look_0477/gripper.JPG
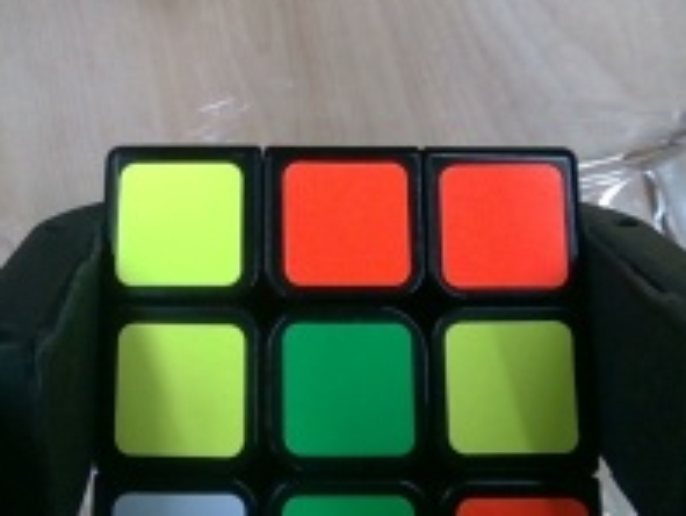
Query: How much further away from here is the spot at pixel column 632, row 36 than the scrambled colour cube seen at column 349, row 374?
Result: approximately 20.4 centimetres
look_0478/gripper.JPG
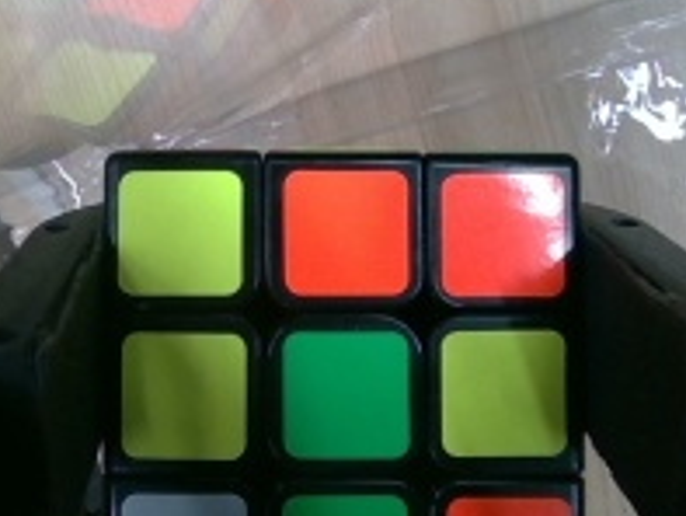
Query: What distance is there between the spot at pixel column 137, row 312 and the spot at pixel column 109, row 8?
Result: approximately 12.4 centimetres
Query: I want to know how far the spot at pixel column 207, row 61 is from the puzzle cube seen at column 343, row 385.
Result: approximately 12.2 centimetres
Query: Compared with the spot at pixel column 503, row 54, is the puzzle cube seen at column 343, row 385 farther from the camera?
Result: no
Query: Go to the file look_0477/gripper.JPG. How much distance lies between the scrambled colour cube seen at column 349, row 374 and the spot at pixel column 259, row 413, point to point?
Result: approximately 1.1 centimetres
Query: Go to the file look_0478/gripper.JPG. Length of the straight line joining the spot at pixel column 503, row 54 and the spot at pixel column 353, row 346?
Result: approximately 12.1 centimetres
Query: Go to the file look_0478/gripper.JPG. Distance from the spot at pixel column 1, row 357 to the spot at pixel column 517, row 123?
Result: approximately 15.1 centimetres
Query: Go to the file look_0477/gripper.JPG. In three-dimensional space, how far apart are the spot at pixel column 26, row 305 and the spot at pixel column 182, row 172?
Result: approximately 2.6 centimetres
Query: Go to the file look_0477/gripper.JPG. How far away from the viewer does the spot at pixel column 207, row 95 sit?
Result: approximately 28.2 centimetres
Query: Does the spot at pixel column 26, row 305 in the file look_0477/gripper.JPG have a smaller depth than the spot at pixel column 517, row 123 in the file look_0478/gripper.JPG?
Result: yes
